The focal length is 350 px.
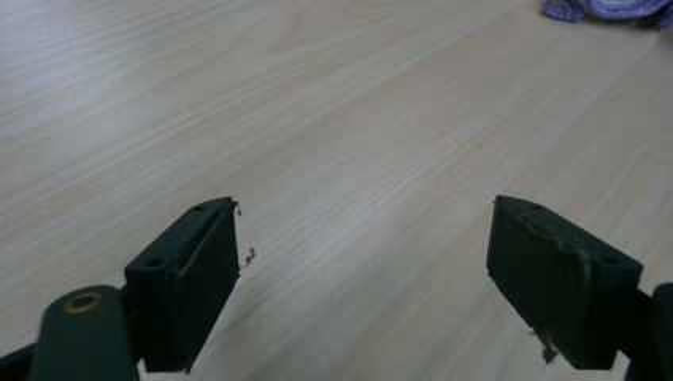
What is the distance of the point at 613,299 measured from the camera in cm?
6.1

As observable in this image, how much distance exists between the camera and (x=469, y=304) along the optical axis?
12.3 centimetres

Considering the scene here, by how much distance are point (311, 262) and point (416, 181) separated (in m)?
0.058

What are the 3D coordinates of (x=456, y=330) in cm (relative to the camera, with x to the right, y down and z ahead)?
(4.1, 4.8, 11.8)

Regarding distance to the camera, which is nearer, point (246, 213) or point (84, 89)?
point (246, 213)

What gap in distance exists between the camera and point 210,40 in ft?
0.602

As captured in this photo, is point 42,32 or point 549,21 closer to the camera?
point 42,32

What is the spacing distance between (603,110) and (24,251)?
0.274m

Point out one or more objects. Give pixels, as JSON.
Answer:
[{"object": "cloth", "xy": [603, 8]}]

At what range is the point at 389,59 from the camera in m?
0.192

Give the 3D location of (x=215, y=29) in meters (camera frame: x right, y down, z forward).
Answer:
(-0.067, -0.089, 0.189)

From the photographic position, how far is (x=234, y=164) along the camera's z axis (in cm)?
14.3

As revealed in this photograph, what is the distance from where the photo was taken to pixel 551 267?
70 mm

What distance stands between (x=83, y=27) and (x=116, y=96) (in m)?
0.056

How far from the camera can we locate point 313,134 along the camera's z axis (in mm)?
157

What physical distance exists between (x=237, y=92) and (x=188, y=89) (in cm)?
2.3

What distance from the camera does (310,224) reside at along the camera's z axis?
133 millimetres

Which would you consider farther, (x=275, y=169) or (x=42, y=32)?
(x=42, y=32)
